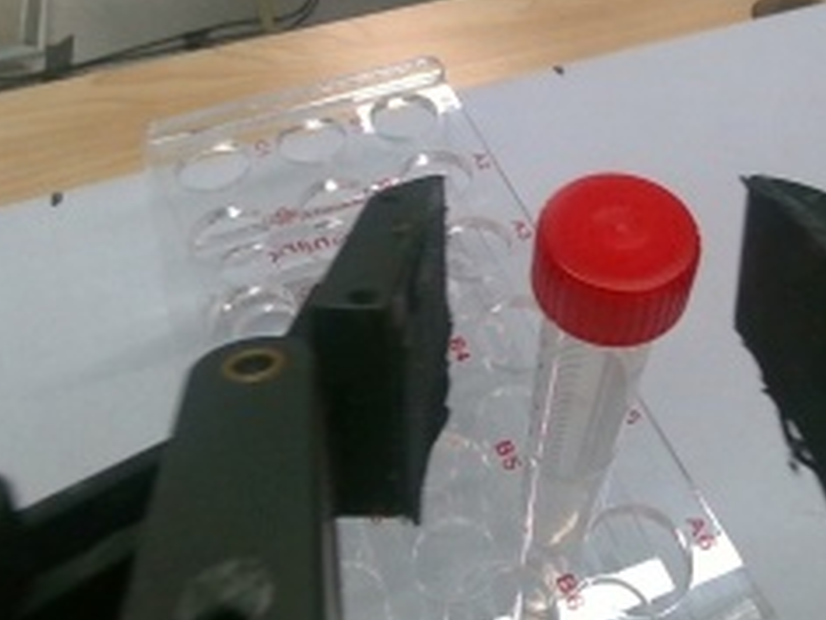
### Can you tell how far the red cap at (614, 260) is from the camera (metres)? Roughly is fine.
0.09 m.

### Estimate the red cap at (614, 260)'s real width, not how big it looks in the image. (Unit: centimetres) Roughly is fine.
2 cm.

